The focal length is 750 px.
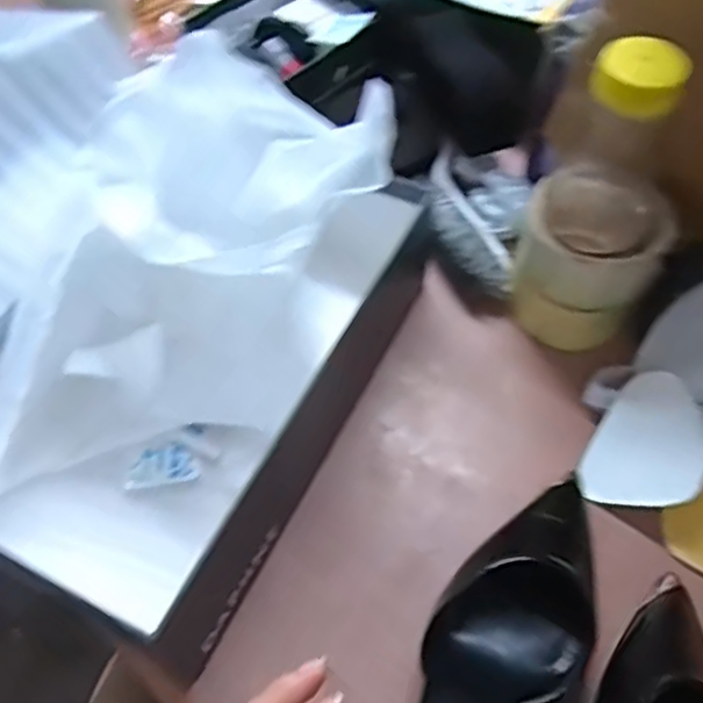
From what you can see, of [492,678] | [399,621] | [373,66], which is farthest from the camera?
[373,66]

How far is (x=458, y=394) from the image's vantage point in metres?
0.489

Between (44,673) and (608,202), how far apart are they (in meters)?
1.067

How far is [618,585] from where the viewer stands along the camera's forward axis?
15.86 inches

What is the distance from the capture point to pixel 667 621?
360 millimetres

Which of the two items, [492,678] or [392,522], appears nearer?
[492,678]

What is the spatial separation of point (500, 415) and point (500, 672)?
0.541ft

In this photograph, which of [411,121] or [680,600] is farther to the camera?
[411,121]

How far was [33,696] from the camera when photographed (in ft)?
3.619

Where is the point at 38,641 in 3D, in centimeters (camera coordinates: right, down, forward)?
(-46.5, 43.2, 111.4)

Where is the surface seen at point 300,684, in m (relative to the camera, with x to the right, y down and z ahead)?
(-0.019, 0.127, 0.284)

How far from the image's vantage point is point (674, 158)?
1.696ft

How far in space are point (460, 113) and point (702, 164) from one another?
6.78 inches

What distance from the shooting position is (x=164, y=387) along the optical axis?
0.467 metres

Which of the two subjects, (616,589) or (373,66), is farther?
(373,66)

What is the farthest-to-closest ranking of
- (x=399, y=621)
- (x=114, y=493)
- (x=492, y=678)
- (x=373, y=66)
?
(x=373, y=66) → (x=114, y=493) → (x=399, y=621) → (x=492, y=678)

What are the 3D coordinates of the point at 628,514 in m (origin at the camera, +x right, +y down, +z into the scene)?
(0.160, 0.094, 0.433)

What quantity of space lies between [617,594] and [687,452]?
3.48 inches

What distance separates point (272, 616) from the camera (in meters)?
0.408

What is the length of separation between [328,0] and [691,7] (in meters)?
0.291

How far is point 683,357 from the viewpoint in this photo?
1.519 feet

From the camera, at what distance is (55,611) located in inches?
44.24

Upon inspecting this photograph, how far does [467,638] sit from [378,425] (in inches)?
5.61
